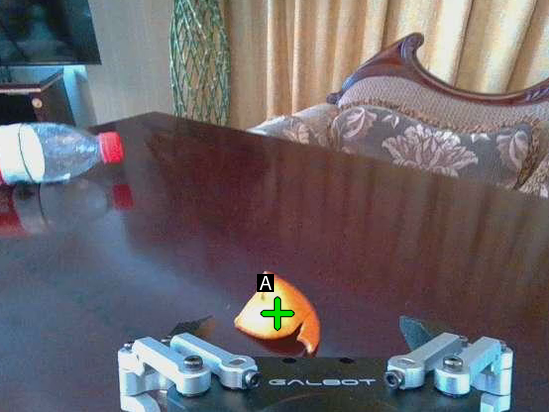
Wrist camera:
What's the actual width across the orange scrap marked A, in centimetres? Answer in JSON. {"result_cm": 5.0}
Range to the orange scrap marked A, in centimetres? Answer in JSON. {"result_cm": 23.4}
